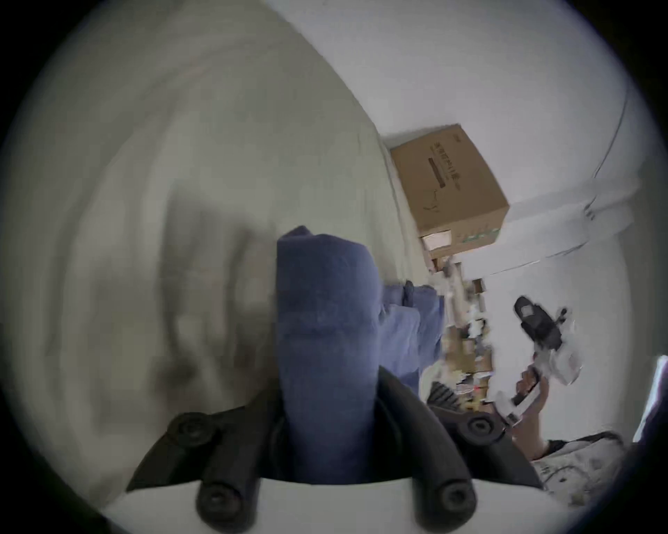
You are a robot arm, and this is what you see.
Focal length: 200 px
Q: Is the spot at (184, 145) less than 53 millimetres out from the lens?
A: no
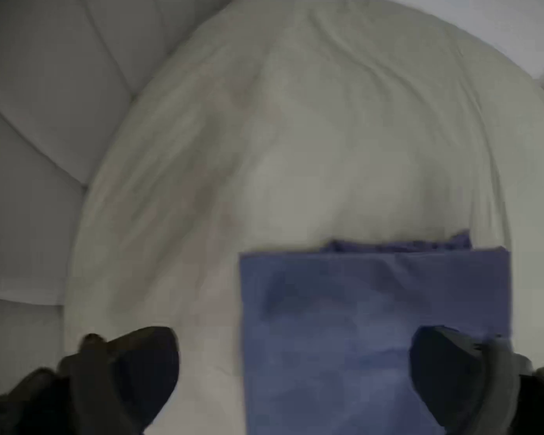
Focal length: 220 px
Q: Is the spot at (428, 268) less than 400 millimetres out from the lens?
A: yes
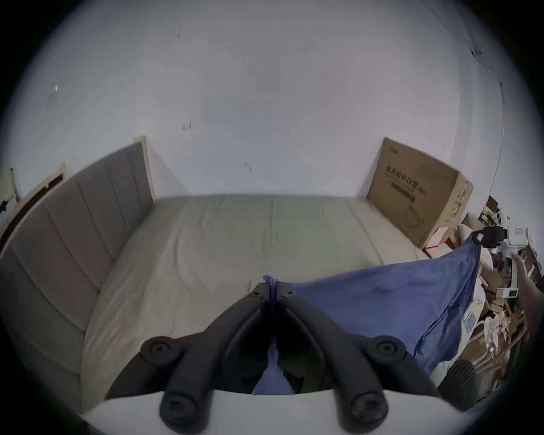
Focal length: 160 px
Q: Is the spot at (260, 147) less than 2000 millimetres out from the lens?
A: yes
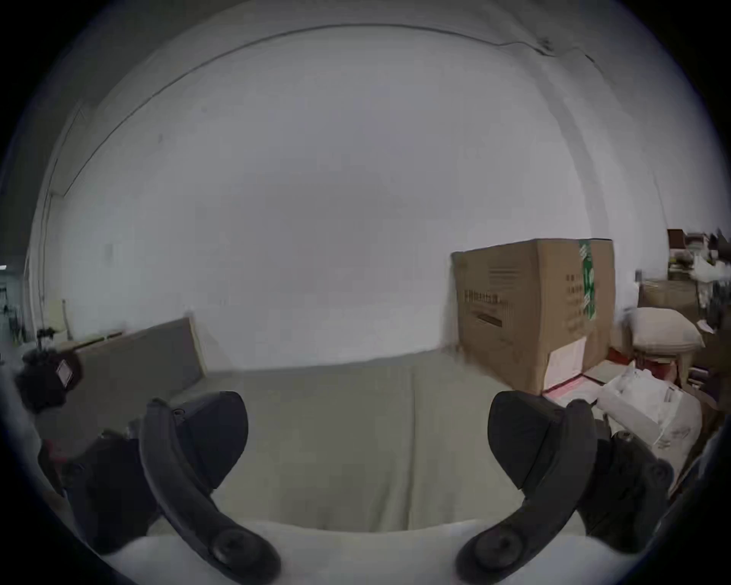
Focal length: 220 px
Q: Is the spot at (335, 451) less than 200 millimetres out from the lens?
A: no
